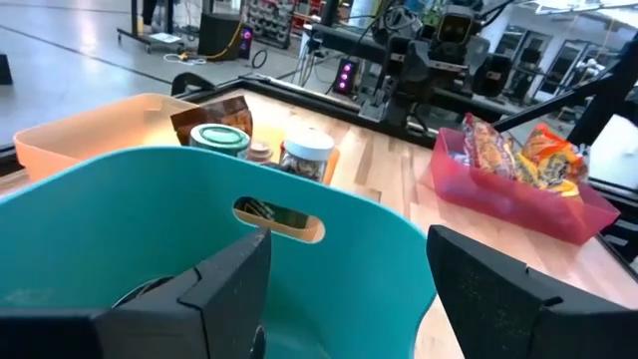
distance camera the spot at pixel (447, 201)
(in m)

That's 0.50 m.

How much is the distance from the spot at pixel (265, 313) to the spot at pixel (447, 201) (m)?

My estimate is 0.37 m.

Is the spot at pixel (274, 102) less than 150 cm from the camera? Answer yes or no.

Yes

